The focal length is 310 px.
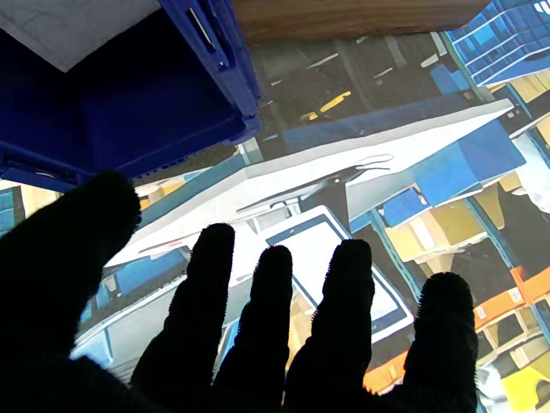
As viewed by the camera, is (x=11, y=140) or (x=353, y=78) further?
(x=353, y=78)

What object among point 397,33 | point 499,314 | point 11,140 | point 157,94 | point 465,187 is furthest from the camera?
point 397,33

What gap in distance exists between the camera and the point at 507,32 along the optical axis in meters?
0.510

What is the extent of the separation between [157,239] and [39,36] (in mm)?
203

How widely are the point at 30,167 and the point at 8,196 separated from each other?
96 millimetres

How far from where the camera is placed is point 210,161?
34.9 cm

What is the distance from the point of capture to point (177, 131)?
0.298 meters

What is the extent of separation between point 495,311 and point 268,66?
0.389 meters

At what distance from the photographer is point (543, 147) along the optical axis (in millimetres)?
454

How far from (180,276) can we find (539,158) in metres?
0.494

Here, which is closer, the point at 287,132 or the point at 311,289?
the point at 311,289

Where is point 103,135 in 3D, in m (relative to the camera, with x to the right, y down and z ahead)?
(-0.177, -0.074, 0.313)

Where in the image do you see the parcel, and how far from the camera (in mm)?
[65,24], 257 mm

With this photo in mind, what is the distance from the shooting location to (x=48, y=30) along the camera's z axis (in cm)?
25.6

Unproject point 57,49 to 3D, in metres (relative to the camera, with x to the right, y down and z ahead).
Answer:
(-0.198, -0.143, 0.272)

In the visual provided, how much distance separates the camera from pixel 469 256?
0.371 m

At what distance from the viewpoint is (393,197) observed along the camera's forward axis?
1.253ft

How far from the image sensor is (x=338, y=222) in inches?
13.95
